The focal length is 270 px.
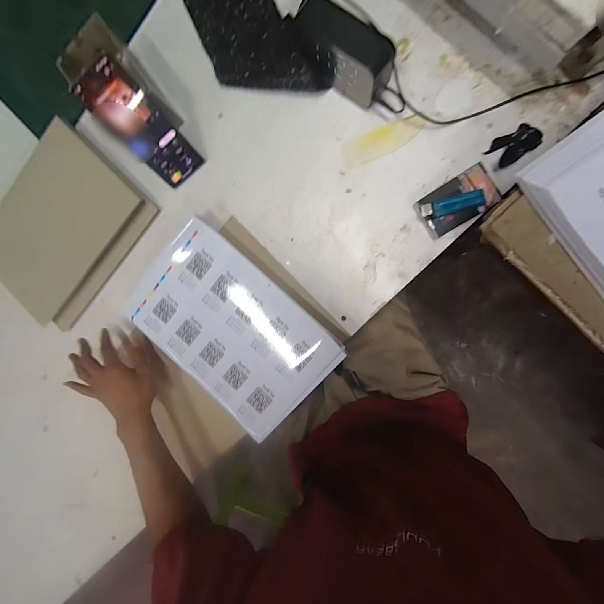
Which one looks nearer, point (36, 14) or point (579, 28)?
point (579, 28)

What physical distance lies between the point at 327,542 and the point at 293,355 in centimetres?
22.5

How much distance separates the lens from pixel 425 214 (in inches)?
14.83

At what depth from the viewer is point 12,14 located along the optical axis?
473 millimetres

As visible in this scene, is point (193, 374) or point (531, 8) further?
point (193, 374)

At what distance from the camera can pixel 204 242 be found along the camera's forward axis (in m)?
0.43

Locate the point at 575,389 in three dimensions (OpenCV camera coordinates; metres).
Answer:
(0.980, 0.315, 0.963)

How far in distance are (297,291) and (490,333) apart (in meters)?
0.93

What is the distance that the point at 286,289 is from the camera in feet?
1.42

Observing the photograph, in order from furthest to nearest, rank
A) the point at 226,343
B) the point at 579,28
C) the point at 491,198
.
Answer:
the point at 226,343 → the point at 491,198 → the point at 579,28

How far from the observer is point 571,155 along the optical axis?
27.1cm

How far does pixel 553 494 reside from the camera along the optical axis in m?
0.96

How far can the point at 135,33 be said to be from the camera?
43.3 cm

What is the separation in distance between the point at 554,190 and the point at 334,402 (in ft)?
1.45

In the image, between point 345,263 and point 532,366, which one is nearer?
point 345,263

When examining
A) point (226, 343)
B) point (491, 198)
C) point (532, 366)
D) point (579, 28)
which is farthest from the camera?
point (532, 366)

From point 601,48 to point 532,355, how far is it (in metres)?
1.03

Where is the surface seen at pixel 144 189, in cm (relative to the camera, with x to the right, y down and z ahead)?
(-27.7, -19.8, 47.1)

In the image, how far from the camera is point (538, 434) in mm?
1029

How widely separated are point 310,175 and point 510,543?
18.83 inches

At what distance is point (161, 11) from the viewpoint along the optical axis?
1.423 ft

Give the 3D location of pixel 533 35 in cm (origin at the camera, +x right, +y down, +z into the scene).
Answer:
(25.2, -29.0, 29.2)

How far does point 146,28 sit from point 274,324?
1.717ft
